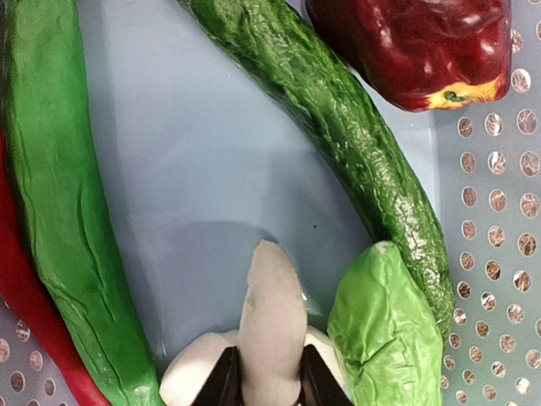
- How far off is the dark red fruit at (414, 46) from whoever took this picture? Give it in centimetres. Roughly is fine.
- It's roughly 6 centimetres from the lens.
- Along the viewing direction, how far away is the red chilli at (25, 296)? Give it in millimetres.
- I'd estimate 73 millimetres.
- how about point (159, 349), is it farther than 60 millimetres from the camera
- yep
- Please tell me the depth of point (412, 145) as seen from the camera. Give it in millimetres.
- Approximately 118 millimetres.
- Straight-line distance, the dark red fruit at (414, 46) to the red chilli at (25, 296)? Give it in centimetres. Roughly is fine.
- They're about 14 centimetres apart.
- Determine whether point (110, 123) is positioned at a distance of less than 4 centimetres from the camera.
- nope
